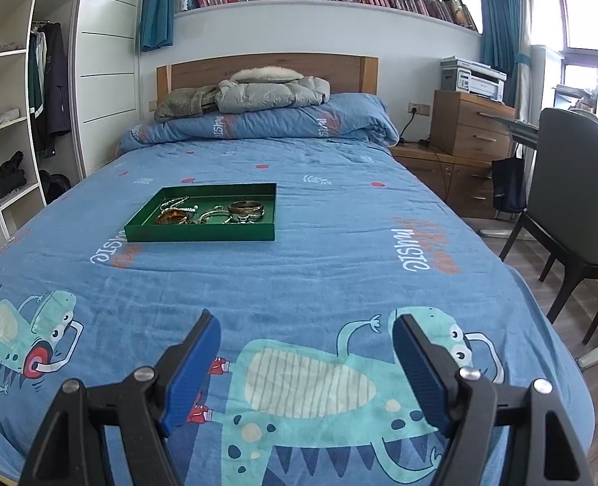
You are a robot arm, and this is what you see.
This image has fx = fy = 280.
Input: Please report the distance between the lens and the tray @ (x=202, y=231). [mm] Tell me briefly.
Output: The distance from the camera to the tray @ (x=202, y=231) is 477mm.
Input: Between pixel (x=499, y=65) and pixel (x=341, y=221), which is at greater depth? Tell me briefly.
Output: Between pixel (x=499, y=65) and pixel (x=341, y=221), the more distant from the lens is pixel (x=499, y=65).
Input: How far apart are pixel (x=348, y=389) and the tray @ (x=202, y=231) in real space, point to point, in mm? Tell me briefly.
Output: The distance from pixel (x=348, y=389) to the tray @ (x=202, y=231) is 357mm.
Input: checking depth order, pixel (x=486, y=140) or pixel (x=429, y=119) nearer the camera? Tell me briefly.
Output: In the comparison between pixel (x=486, y=140) and pixel (x=429, y=119), the closer to the camera is pixel (x=486, y=140).
Input: How much greater is the camera distance to pixel (x=435, y=249) than to pixel (x=126, y=329), in mm? Tell me briefly.
Output: How much farther pixel (x=435, y=249) is than pixel (x=126, y=329) from the camera: 168mm.
Input: Judging from the image, how far is pixel (x=486, y=140) from pixel (x=499, y=65), in mm? Tell me briefly.
Output: The direct distance between pixel (x=486, y=140) and pixel (x=499, y=65) works out to 678mm.
